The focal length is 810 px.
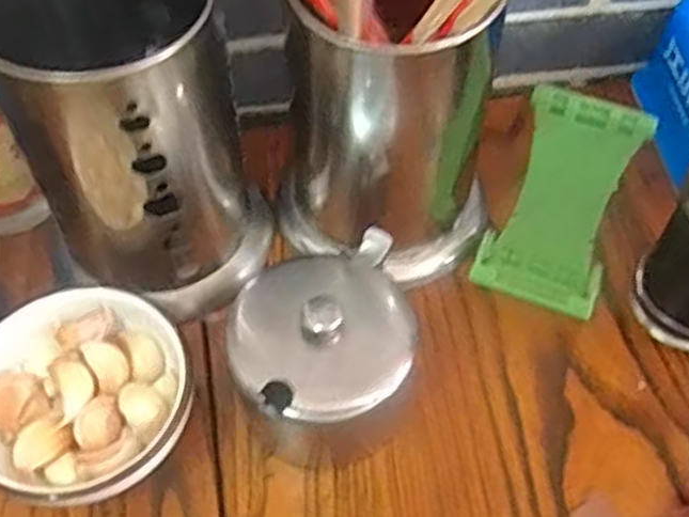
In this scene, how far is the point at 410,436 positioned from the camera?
0.390 m

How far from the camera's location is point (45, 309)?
379mm

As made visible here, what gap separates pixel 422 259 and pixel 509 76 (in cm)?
15.1

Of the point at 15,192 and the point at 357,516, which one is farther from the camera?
the point at 15,192

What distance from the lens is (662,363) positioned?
41.0cm

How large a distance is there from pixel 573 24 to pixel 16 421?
0.375 m

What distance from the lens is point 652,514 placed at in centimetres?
36.8

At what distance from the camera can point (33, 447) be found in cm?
36.3

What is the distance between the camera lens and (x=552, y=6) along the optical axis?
471mm

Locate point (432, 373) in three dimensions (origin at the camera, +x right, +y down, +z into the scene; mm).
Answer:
(44, 58, 406)

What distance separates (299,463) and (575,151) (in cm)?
20.3

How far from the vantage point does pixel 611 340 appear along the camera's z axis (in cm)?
41.5

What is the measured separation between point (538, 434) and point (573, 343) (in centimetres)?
5.3

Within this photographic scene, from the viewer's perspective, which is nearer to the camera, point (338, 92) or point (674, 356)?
point (338, 92)

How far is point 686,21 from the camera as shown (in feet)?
1.532

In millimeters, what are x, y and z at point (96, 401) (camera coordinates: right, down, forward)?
(-110, 63, 366)

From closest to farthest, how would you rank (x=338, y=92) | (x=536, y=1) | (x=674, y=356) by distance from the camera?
(x=338, y=92) → (x=674, y=356) → (x=536, y=1)

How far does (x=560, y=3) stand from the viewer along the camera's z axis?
1.544ft

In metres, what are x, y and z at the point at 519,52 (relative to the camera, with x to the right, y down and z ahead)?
(0.109, -0.128, 0.499)

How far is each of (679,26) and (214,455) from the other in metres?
0.357

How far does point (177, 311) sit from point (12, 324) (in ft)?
0.274

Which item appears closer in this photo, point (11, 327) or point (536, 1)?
point (11, 327)

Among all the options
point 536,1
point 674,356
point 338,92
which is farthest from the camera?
point 536,1
